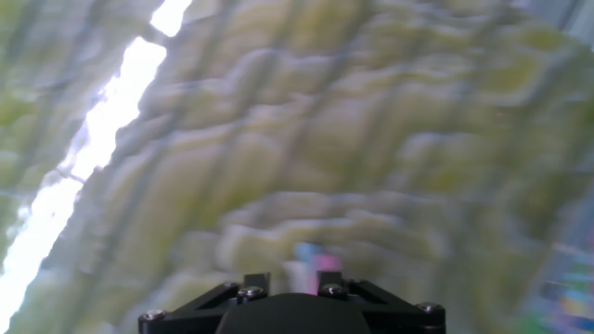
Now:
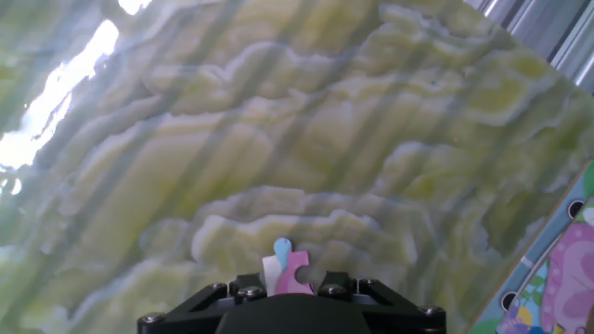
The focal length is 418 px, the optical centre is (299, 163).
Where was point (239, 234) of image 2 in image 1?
[262, 241]
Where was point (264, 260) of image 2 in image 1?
[290, 264]
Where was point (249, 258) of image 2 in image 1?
[276, 264]
